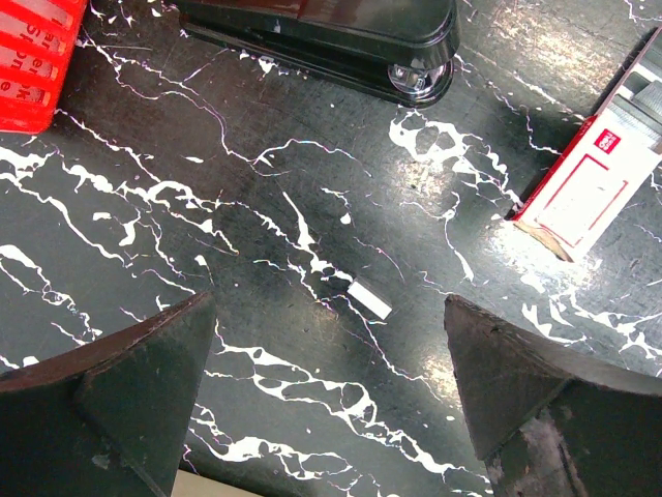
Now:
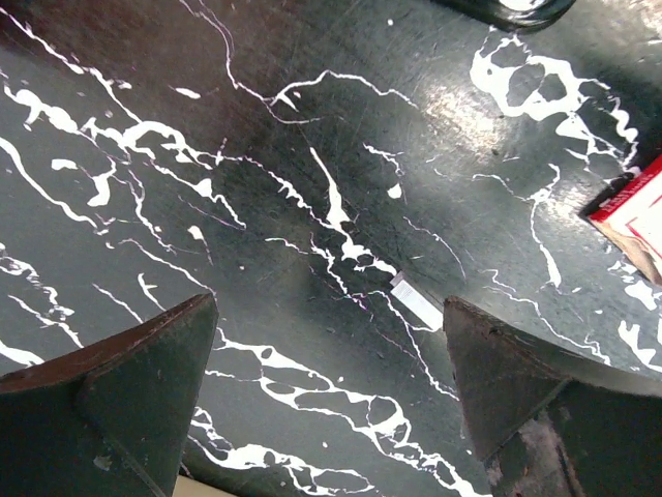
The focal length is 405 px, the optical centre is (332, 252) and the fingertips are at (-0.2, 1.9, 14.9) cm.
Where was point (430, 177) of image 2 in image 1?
[370, 207]
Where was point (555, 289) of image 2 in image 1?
[471, 283]
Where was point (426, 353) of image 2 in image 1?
[382, 342]
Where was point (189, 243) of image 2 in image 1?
[196, 269]
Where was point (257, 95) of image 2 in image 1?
[243, 158]
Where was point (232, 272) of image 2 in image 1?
[229, 289]
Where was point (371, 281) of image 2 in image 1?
[334, 288]
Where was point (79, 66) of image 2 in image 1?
[117, 146]
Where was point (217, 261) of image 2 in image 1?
[217, 281]
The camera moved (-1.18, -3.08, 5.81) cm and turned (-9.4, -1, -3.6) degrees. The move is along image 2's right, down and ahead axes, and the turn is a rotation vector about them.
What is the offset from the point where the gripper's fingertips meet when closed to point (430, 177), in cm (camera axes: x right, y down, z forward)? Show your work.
In image 1: (370, 207)
Lens distortion: small
With the camera's turn undone = (370, 207) rotated by (9.4, 1, 3.6) degrees = (383, 141)
Shift in x = 383 - 430 = -47 px
Pixels from centre = 383 - 332 = 51 px
Depth = (focal length * move right - pixels from centre * move ahead) / shift = (405 * (-1.18) - 51 * 5.81) / (-47) = (-477.9 - 296.31) / (-47) = -774.21 / (-47) = 16.5 cm
Right of the camera = (x - centre x) * depth / focal length = (430 - 332) * 16.5 / 405 = 4.0 cm
Down from the camera = (y - centre y) * depth / focal length = (177 - 252) * 16.5 / 405 = -3.1 cm
Offset = (right, down, depth) - fingertips = (4.0, -3.1, 16.5) - (-0.2, 1.9, 14.9) = (4.2, -5.0, 1.6) cm
If I closed now, would that point be between the fingertips? no
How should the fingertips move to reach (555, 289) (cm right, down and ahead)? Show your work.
In image 1: (471, 283)
Lens distortion: small
With the camera's turn undone = (471, 283) rotated by (9.4, 1, 3.6) degrees = (479, 225)
Shift in x = 479 - 555 = -76 px
Pixels from centre = 479 - 332 = 147 px
Depth = (focal length * move right - pixels from centre * move ahead) / shift = (405 * (-1.18) - 147 * 5.81) / (-76) = (-477.9 - 854.07) / (-76) = -1331.97 / (-76) = 17.5 cm
Right of the camera ≈ 9.8 cm
Down from the camera ≈ 1.6 cm
Offset = (right, down, depth) - fingertips = (9.8, 1.6, 17.5) - (-0.2, 1.9, 14.9) = (10.0, -0.3, 2.6) cm
If I closed now, would that point be between the fingertips? no
